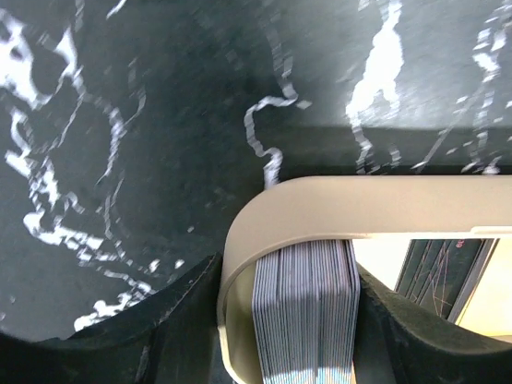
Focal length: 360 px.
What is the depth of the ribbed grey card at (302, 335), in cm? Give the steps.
Real span: about 3.1 cm
Edge pixels: (257, 342), (354, 329)
Span in pixels = sqrt((354 - 257)^2 + (342 - 329)^2) = 98 px
Distance = focal length * real span / span in pixels = 360 * 3.1 / 98 = 11.4 cm
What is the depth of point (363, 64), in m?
0.122
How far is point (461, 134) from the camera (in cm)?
13.9
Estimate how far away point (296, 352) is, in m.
0.120
